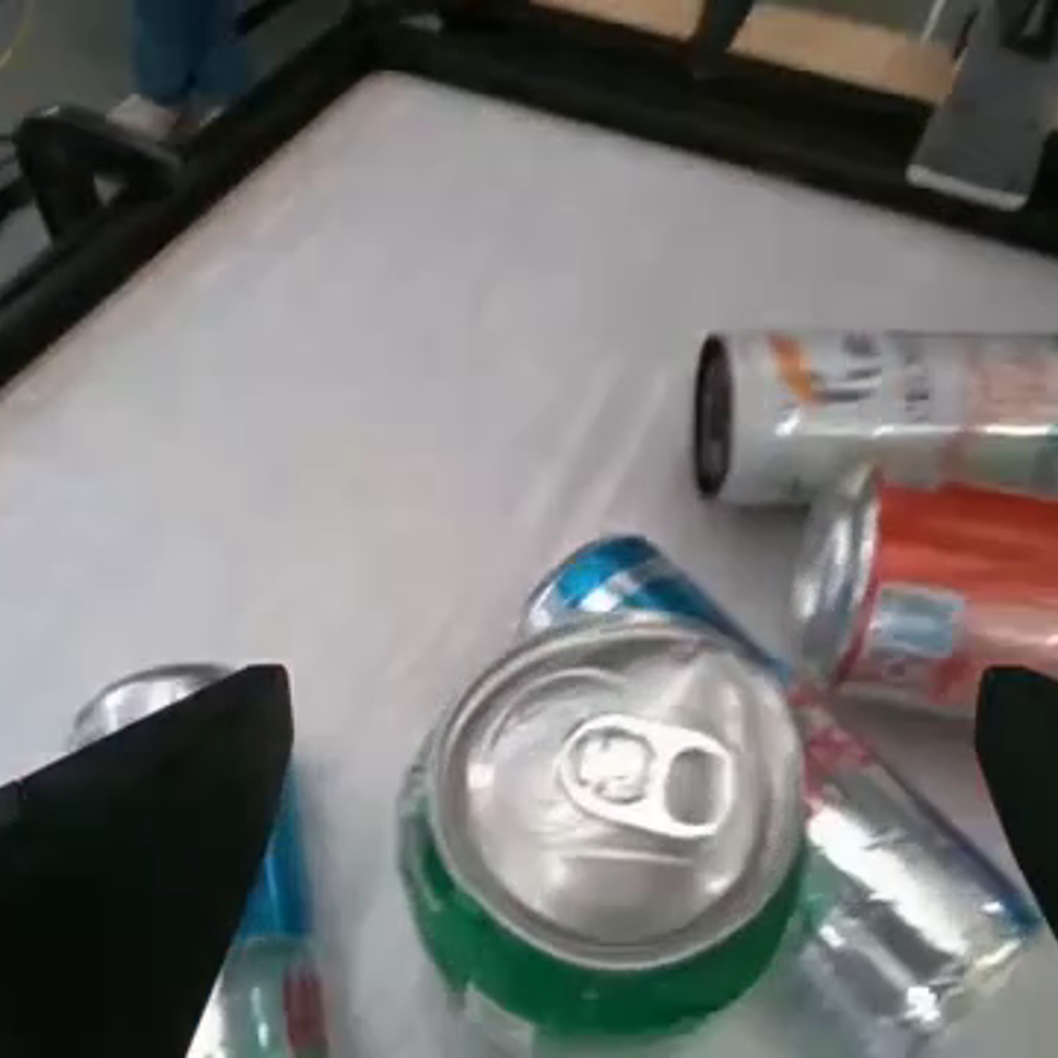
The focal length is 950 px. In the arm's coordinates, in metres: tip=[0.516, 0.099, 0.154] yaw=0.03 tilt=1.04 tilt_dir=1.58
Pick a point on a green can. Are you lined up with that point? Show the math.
Green can: at (603, 783)
Going straight down, the gripper lands at: (603, 802)
Gap right in the picture ≈ 0.000 m
Gap up in the picture ≈ 0.003 m
Picture right, in the arm's axes = (cos(yaw), sin(yaw)) = (cos(0.03), sin(0.03)) = (1.000, 0.030)
Picture up, in the arm's axes = (-sin(yaw), cos(yaw)) = (-0.030, 1.000)
Move = gap right · picture right + gap up · picture up = 0.000 · (1.000, 0.030) + 0.003 · (-0.030, 1.000) = (0.000, 0.003) m
Target = tip + move = (0.516, 0.099) + (0.000, 0.003) = (0.516, 0.102) m
Distance to move = √(0.000² + 0.003²) = 0.003 m
Lined up (within 0.02 m)? 0.003 < 0.02, so yes
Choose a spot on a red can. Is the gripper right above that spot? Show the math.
Red can: at (962, 577)
Going straight down, the gripper lands at: (603, 802)
Gap right in the picture ≈ 0.099 m
Gap up in the picture ≈ 0.088 m
Picture right, in the arm's axes = (cos(yaw), sin(yaw)) = (cos(0.03), sin(0.03)) = (1.000, 0.030)
Picture up, in the arm's axes = (-sin(yaw), cos(yaw)) = (-0.030, 1.000)
Move = gap right · picture right + gap up · picture up = 0.099 · (1.000, 0.030) + 0.088 · (-0.030, 1.000) = (0.096, 0.091) m
Target = tip + move = (0.516, 0.099) + (0.096, 0.091) = (0.612, 0.190) m
Distance to move = √(0.096² + 0.091²) = 0.132 m
Lined up (within 0.02 m)? 0.132 ≥ 0.02, so no
